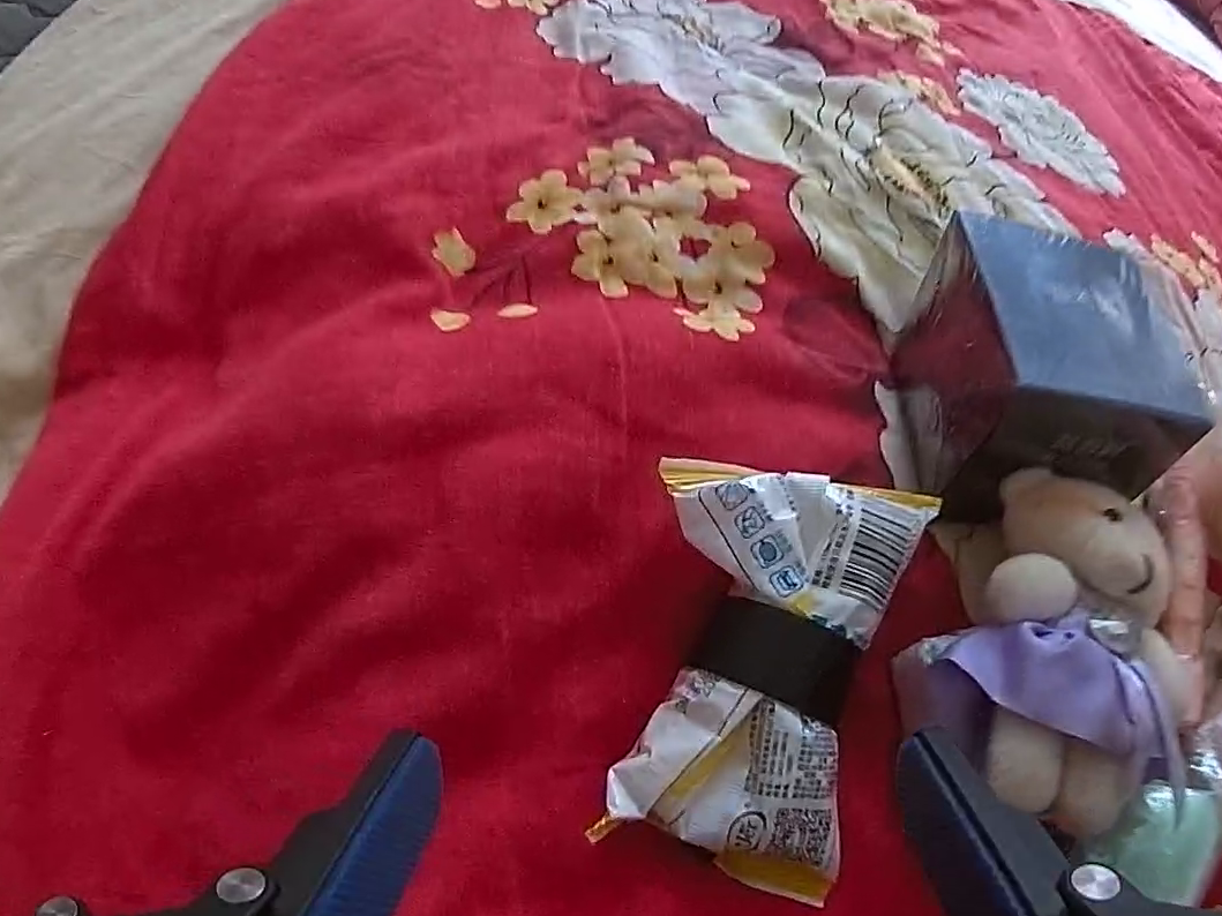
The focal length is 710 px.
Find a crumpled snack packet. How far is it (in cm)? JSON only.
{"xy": [774, 655], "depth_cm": 15.8}
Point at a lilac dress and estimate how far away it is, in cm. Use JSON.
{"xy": [1062, 631], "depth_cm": 15.0}
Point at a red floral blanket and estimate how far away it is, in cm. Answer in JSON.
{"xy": [313, 388], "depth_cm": 17.1}
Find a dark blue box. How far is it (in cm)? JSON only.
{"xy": [1051, 367], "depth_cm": 16.2}
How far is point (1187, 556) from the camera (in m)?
0.181
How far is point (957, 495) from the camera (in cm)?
20.5
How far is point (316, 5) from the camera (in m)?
0.244
